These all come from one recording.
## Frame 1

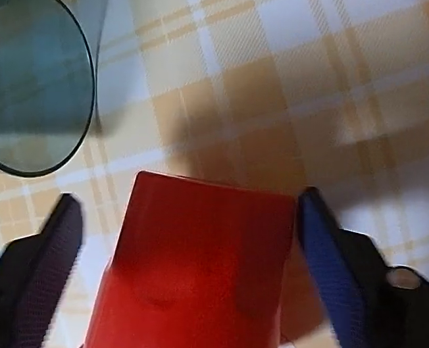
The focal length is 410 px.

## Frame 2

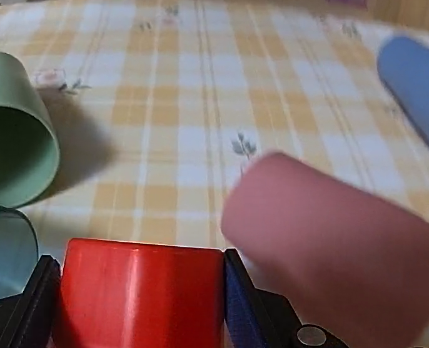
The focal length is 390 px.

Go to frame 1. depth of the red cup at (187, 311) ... 9.1 cm
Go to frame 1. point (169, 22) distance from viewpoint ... 14.8 cm
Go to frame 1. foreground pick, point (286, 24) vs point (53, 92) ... point (286, 24)
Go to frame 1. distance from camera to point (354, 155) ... 13.0 cm
